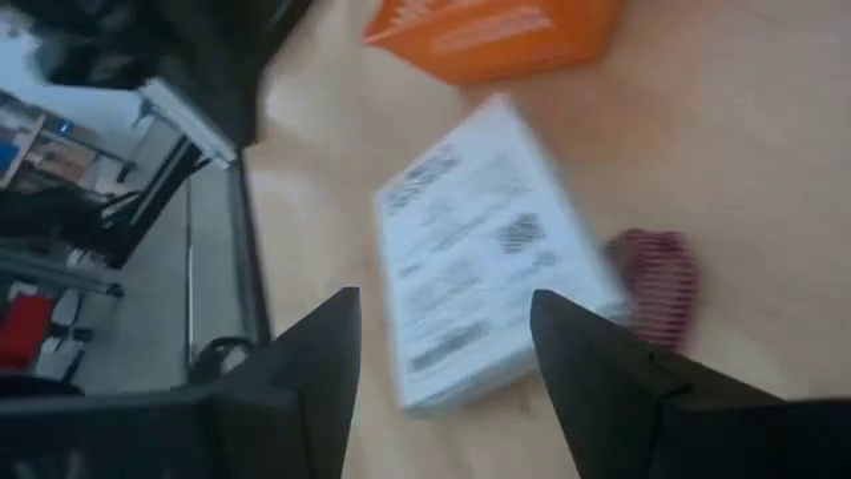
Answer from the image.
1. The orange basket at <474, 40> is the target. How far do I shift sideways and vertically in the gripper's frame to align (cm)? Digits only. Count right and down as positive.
[1.1, -7.0]
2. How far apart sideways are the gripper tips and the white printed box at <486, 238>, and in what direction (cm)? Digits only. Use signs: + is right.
1.2
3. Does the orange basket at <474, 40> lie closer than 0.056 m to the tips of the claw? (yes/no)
No
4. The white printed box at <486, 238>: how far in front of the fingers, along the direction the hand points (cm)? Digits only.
5.4
